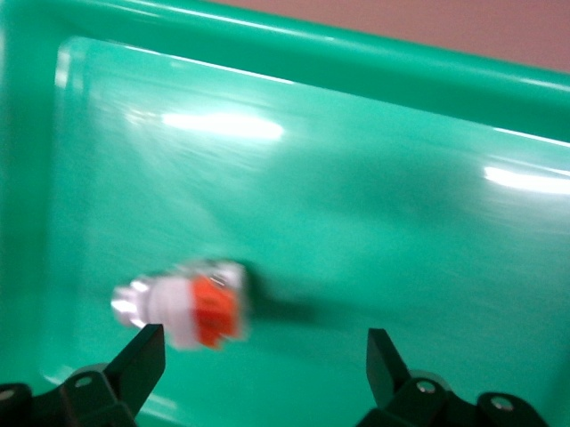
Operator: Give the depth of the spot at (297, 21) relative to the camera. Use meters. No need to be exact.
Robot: Roughly 0.14 meters.
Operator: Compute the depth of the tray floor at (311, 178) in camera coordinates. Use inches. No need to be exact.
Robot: Roughly 7 inches.
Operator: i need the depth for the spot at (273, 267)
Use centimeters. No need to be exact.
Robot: Roughly 19 centimeters.
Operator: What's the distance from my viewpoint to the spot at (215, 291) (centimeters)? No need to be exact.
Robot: Roughly 16 centimeters.
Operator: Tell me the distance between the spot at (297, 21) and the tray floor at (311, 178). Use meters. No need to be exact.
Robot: Roughly 0.07 meters.
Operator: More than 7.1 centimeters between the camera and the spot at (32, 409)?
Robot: Yes.
